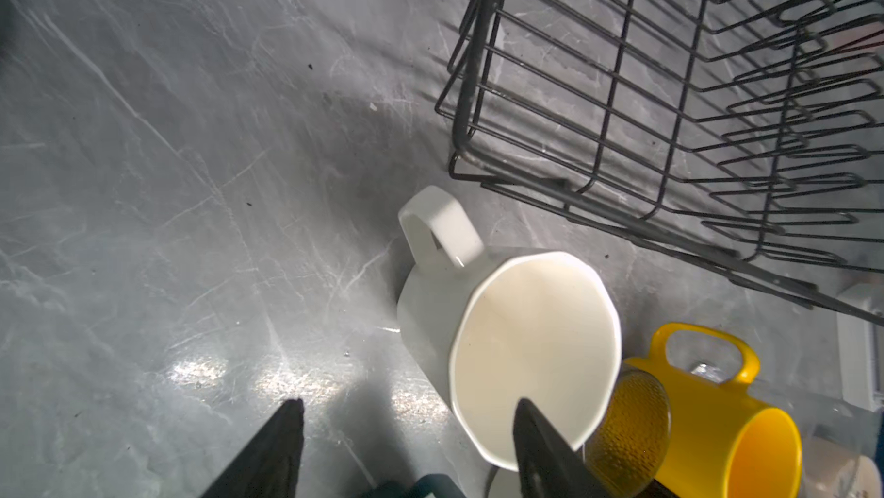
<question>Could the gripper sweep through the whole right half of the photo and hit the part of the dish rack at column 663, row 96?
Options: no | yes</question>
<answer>yes</answer>
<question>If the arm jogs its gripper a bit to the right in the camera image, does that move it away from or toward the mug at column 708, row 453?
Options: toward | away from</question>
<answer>toward</answer>
